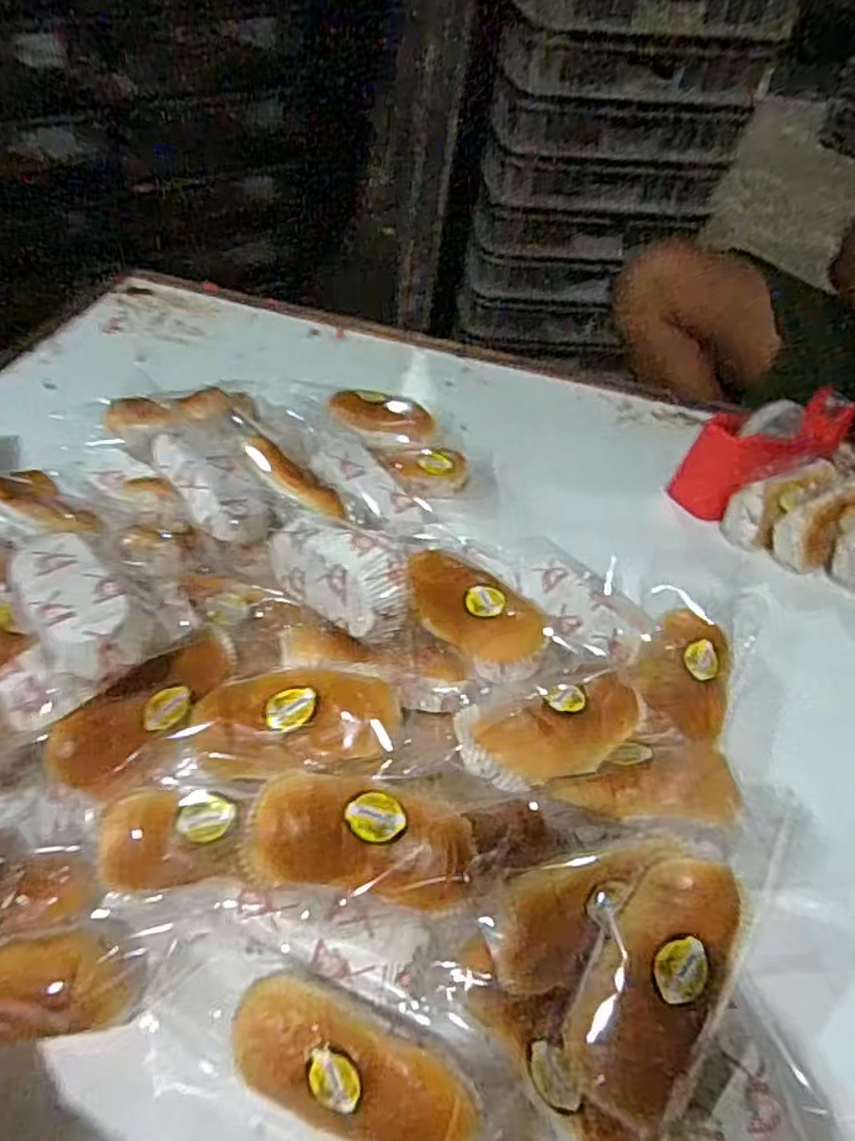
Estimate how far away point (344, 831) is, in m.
0.405
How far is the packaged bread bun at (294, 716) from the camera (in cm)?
47.8
